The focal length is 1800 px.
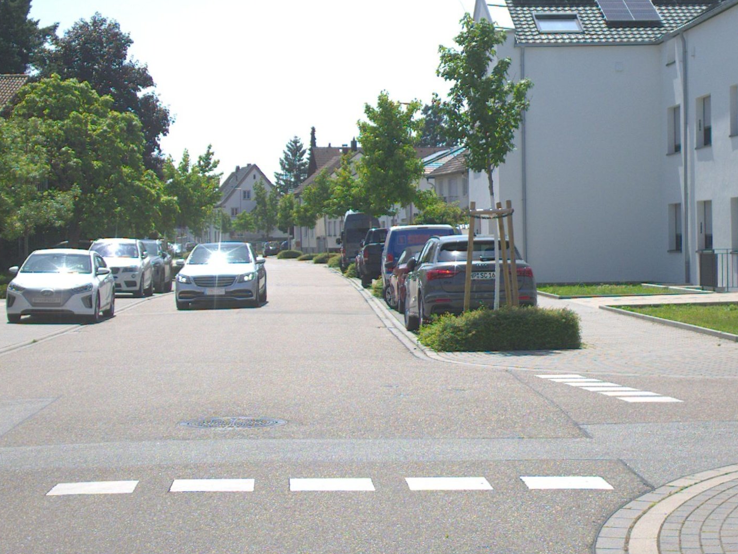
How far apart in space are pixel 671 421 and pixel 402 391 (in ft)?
11.4

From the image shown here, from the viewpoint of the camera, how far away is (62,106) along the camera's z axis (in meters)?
72.5

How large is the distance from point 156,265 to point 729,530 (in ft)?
139

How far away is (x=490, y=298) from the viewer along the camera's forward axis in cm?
2735

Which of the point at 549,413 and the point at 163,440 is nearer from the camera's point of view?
the point at 163,440

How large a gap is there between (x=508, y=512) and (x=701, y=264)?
42.9 metres

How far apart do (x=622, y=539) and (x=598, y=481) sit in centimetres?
188

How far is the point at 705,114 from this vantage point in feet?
167

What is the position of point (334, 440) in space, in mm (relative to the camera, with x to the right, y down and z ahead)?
(-249, 1178, 13062)

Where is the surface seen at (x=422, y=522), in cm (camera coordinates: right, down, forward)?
(28, 129, 957)

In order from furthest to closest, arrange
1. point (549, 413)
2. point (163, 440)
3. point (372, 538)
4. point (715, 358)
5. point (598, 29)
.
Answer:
point (598, 29) → point (715, 358) → point (549, 413) → point (163, 440) → point (372, 538)

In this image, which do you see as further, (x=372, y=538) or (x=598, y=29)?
(x=598, y=29)

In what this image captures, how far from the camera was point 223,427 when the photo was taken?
549 inches

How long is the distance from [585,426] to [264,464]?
3.22m

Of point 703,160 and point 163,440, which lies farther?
point 703,160

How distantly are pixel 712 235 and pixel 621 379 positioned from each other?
106 ft

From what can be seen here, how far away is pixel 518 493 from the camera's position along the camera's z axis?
10.4 metres

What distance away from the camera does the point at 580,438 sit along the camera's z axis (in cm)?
1335

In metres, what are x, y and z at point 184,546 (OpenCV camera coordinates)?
(-0.90, 1.31, 8.85)

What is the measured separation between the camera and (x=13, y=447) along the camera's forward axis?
1306 cm

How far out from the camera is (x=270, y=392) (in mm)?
16952

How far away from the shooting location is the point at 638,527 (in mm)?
9410

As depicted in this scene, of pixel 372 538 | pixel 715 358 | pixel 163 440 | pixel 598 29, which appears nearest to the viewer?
pixel 372 538
